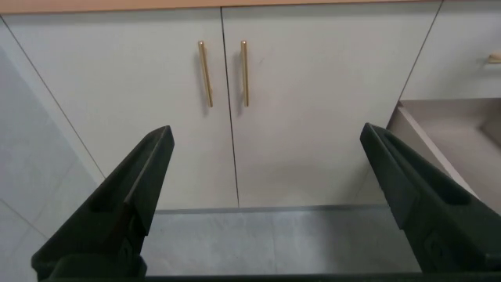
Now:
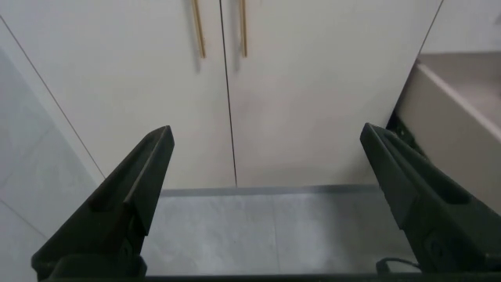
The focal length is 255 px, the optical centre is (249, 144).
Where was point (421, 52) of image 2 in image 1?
[402, 98]
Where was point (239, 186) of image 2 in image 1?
[240, 204]
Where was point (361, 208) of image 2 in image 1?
[353, 225]
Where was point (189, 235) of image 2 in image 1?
[195, 250]
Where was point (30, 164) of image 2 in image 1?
[58, 195]
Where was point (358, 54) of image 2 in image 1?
[346, 100]
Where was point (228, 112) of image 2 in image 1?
[231, 146]
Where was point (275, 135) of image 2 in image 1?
[274, 164]
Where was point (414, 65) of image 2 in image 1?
[397, 105]
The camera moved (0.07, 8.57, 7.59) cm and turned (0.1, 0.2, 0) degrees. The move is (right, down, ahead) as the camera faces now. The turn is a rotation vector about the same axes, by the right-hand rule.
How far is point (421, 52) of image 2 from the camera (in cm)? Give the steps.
Match in image 1: (402, 98)
Lens distortion: small
With the camera's turn undone = (402, 98) rotated by (-0.1, -0.2, 0) degrees = (401, 99)
Parallax in y = 99 - 52 = 47 px
Pixels from centre = 99 - 144 = -45 px
Depth = (focal length × move down - pixels from centre × move ahead) / parallax = (255 × 8.57 - (-45) × 7.59) / 47 = (2185.35 - (-341.55)) / 47 = 2526.9 / 47 = 53.8 cm
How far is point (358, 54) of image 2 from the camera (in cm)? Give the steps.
Match in image 1: (346, 100)
Lens distortion: small
With the camera's turn undone = (346, 100) rotated by (-0.1, -0.2, 0) degrees = (345, 101)
Parallax in y = 101 - 54 = 47 px
Pixels from centre = 101 - 144 = -43 px
Depth = (focal length × move down - pixels from centre × move ahead) / parallax = (255 × 8.57 - (-43) × 7.59) / 47 = (2185.35 - (-326.37)) / 47 = 2511.72 / 47 = 53.4 cm
